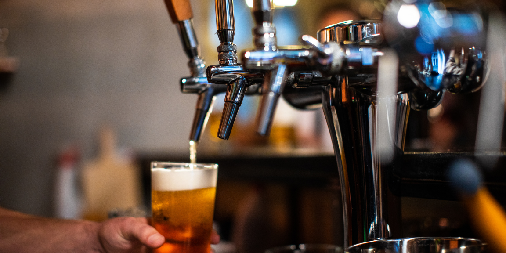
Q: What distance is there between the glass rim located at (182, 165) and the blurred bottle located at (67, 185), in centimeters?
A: The distance is about 152.6 centimeters.
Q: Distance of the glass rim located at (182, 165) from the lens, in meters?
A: 0.670 meters, roughly.
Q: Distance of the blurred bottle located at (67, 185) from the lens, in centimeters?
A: Close to 206.5 centimeters.
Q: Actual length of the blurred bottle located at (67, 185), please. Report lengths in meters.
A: Roughly 0.264 meters at its longest.
